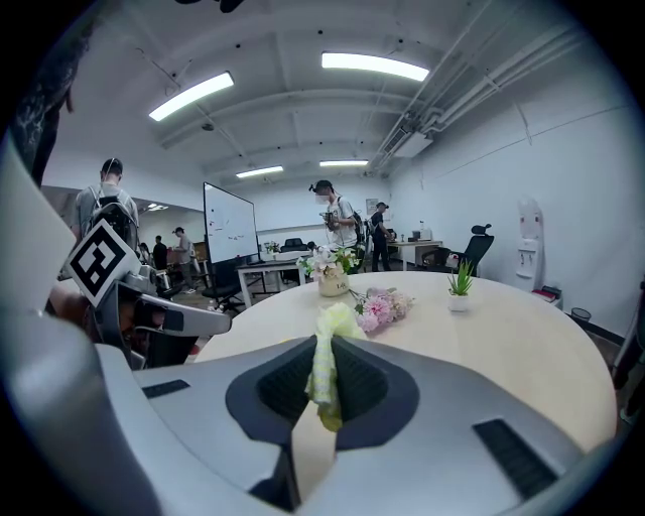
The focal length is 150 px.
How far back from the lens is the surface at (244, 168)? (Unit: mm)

4059

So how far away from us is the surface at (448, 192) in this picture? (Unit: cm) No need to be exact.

246

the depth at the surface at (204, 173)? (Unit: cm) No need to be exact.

358

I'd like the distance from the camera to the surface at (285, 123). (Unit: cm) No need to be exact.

256

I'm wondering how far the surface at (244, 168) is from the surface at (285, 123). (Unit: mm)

2281

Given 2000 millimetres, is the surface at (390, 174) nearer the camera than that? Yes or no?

No

